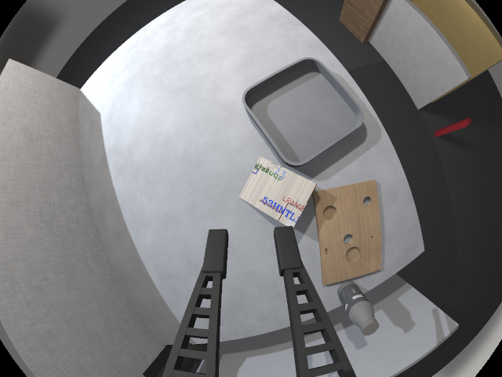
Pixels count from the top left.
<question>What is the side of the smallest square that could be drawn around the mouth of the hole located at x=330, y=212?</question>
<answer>2.8 centimeters</answer>
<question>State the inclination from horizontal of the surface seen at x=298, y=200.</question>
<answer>18°</answer>
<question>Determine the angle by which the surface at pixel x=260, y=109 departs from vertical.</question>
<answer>90°</answer>
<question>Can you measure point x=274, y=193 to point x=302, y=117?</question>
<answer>16.0 centimeters</answer>
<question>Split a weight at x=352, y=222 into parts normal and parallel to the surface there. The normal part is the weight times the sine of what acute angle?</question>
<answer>90°</answer>
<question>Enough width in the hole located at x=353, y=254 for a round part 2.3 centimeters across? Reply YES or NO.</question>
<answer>YES</answer>
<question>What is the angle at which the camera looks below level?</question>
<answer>81°</answer>
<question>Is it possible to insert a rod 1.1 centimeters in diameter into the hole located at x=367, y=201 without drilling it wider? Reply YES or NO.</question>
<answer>YES</answer>
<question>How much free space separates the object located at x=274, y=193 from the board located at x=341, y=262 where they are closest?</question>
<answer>0.5 centimeters</answer>
